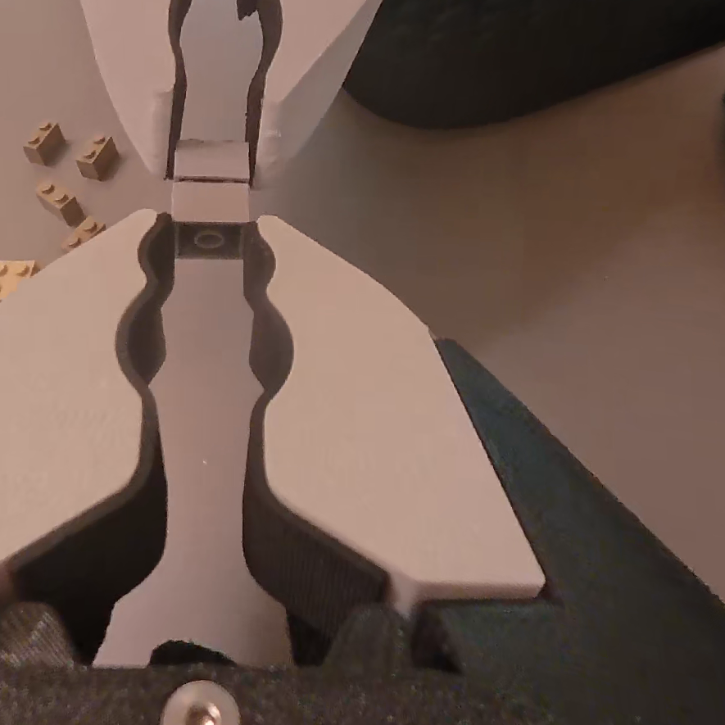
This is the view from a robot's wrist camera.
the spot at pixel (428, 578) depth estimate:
7.0 centimeters
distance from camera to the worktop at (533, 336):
21.1 centimeters
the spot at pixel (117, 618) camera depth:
16.8 centimeters
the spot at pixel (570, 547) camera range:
7.7 centimeters
